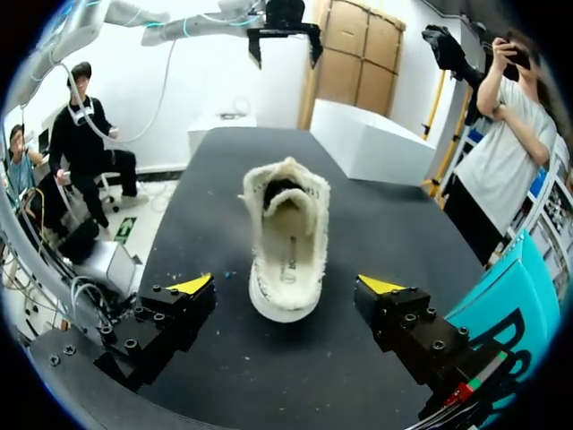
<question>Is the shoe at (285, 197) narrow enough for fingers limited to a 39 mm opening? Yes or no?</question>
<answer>no</answer>
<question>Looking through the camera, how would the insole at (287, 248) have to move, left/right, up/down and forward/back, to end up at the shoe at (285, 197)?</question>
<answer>left by 3 mm, up by 59 mm, back by 29 mm</answer>
